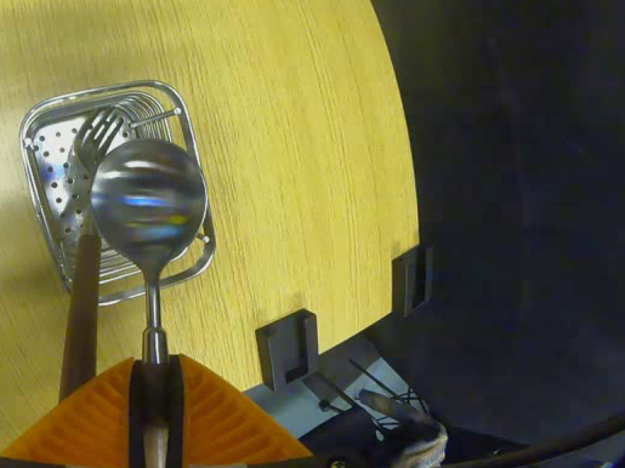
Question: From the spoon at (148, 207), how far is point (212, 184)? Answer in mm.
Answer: 164mm

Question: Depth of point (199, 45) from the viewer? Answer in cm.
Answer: 26.8cm

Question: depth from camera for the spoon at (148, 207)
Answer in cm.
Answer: 13.2cm

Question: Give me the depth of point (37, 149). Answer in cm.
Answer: 19.7cm

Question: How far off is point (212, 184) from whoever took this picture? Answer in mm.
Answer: 292mm

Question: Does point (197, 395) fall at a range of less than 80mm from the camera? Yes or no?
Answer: no

